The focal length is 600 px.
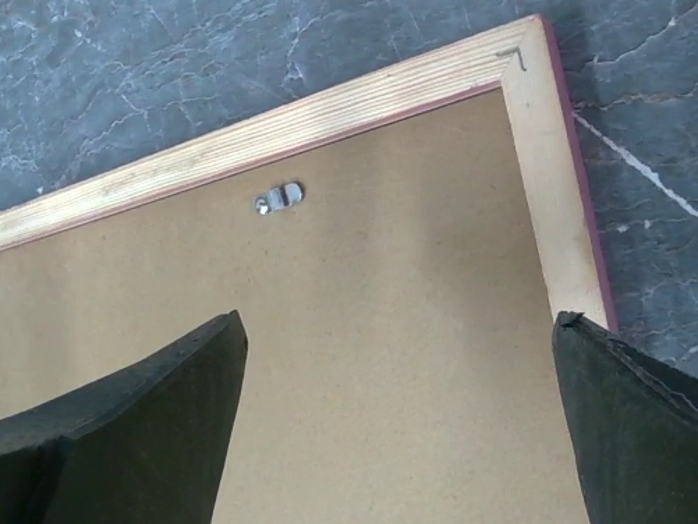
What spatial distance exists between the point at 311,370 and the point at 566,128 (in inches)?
5.32

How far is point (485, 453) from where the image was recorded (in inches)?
8.27

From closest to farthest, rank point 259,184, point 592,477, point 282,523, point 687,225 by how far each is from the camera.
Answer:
point 592,477
point 687,225
point 259,184
point 282,523

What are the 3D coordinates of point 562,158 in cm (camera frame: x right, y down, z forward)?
(6.1, -3.0, 16.7)

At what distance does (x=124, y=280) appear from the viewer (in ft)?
0.933

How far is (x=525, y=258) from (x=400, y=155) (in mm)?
55

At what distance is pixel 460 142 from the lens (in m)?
0.194

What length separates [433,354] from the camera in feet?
0.703

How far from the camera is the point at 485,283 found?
0.201 meters

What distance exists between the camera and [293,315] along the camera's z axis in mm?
242

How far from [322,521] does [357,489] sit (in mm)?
25

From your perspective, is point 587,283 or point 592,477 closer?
point 592,477

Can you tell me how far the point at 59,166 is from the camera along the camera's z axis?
298mm

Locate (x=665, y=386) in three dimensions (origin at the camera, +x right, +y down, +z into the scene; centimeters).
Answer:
(5.0, 2.0, 9.2)

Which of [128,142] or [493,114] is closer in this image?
[493,114]

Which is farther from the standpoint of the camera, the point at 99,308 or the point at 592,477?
the point at 99,308

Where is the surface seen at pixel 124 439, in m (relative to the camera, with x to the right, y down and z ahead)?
(-0.032, 0.025, 0.089)

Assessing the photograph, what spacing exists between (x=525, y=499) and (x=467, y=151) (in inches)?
4.79

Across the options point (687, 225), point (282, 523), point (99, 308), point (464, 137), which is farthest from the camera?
point (99, 308)

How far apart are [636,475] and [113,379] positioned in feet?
0.289

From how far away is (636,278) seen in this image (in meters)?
0.177

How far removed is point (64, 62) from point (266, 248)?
13.6cm

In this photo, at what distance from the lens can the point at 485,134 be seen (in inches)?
7.45
